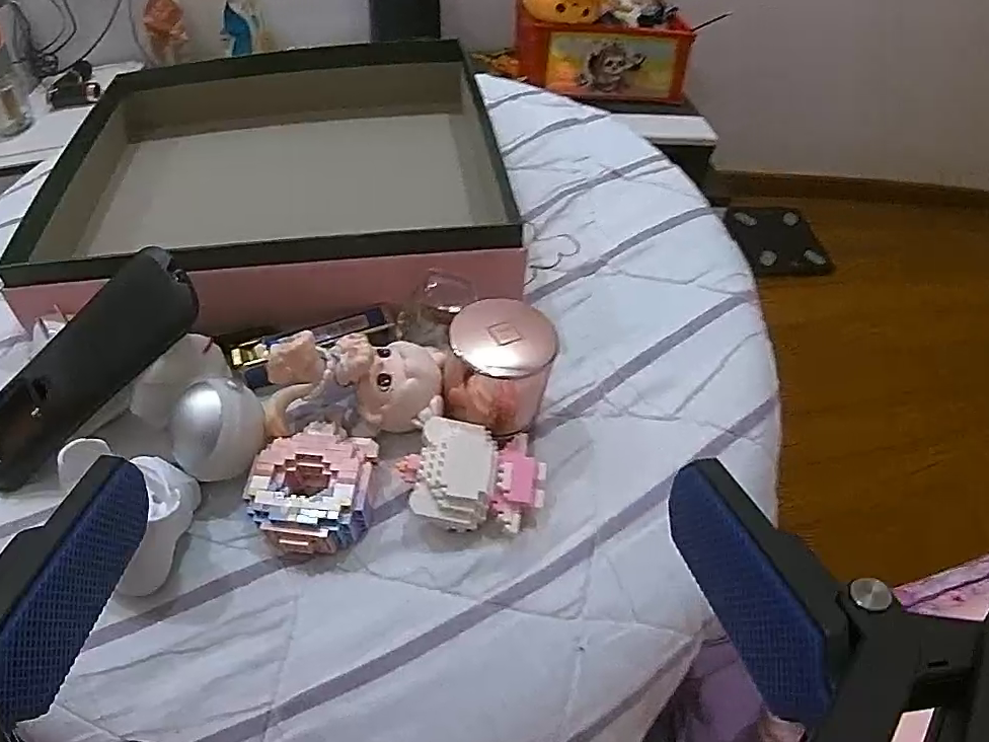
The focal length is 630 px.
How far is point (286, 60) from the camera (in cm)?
45.2
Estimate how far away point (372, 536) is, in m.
0.238
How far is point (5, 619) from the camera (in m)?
0.060
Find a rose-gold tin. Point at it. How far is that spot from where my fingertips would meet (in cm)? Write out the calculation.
Where the fingertips would meet: at (410, 459), depth ≈ 12.9 cm
Rose-gold tin: at (504, 341), depth ≈ 24.8 cm
Forward = object depth − fingertip depth = 24.8 − 12.9 = 11.9 cm
Right of the fingertips ≈ 3.9 cm
Down from the fingertips ≈ -1.5 cm
Distance = √(forward² + right² + down²) = √(11.9² + 3.9² + (-1.5)²) = 12.6 cm
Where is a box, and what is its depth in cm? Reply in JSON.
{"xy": [306, 184], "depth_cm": 41.2}
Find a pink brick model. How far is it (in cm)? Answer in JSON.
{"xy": [306, 496], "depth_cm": 23.7}
